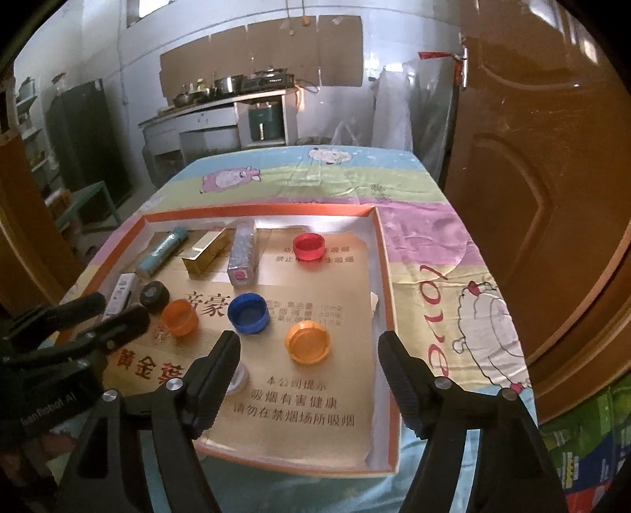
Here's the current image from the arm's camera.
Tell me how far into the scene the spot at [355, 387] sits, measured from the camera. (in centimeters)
14.5cm.
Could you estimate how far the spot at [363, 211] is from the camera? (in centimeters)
24.0cm.
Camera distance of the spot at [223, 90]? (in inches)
49.4in.
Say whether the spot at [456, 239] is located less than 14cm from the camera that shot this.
No.
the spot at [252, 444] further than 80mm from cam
Yes.
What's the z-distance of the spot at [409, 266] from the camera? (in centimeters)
22.2cm.
